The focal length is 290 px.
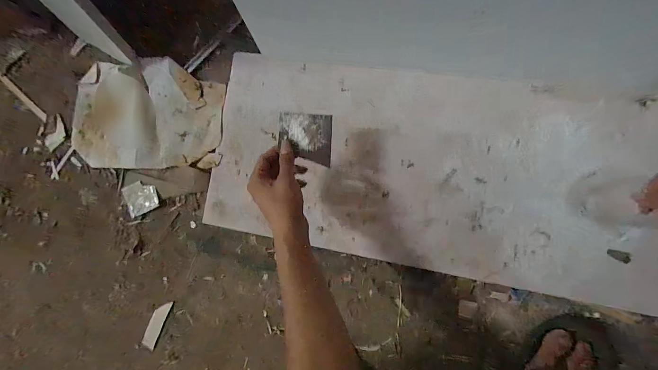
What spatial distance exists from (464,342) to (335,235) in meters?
0.261

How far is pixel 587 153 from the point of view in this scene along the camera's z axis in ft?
1.433

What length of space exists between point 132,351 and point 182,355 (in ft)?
0.296

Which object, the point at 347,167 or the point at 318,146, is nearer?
the point at 318,146

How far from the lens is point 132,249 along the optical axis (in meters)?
0.549

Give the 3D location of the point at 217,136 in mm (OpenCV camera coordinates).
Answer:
(-204, -89, 532)

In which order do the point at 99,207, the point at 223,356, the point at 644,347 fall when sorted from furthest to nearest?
the point at 99,207, the point at 223,356, the point at 644,347

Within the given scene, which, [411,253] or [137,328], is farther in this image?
[137,328]

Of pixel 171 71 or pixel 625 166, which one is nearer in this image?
pixel 625 166

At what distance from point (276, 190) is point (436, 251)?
279mm

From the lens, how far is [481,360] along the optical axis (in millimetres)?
447

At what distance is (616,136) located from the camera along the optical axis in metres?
0.427

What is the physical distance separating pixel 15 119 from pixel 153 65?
52.6 cm

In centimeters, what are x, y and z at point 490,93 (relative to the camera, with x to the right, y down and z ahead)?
(25.7, -14.6, 46.3)

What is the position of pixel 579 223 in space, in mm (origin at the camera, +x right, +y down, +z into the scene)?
(369, 56, 428)

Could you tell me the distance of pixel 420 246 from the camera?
1.537 ft

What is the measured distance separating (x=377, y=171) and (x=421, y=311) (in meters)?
0.237

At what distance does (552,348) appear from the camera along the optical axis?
1.356ft

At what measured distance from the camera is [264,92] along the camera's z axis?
0.515 meters

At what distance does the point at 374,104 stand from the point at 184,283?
477 millimetres

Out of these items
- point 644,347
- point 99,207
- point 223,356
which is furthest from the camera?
point 99,207

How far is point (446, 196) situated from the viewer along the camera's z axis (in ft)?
1.514

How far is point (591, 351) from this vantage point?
0.410m
